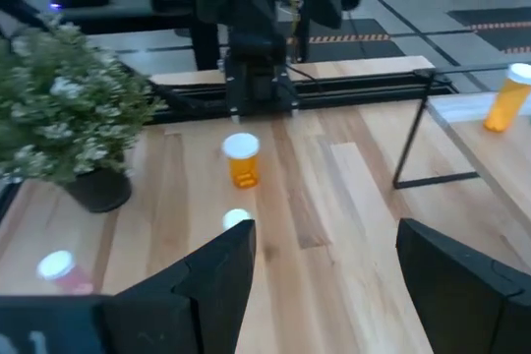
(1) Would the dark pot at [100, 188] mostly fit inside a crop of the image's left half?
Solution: Yes.
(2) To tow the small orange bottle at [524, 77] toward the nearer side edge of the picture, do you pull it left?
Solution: No.
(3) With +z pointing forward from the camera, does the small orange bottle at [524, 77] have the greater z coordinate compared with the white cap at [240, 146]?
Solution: No.
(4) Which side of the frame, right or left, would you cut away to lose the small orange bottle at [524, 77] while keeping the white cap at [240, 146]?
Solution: Right.
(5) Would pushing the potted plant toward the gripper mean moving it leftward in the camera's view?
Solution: No.
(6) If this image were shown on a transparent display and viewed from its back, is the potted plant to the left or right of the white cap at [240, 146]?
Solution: Right.
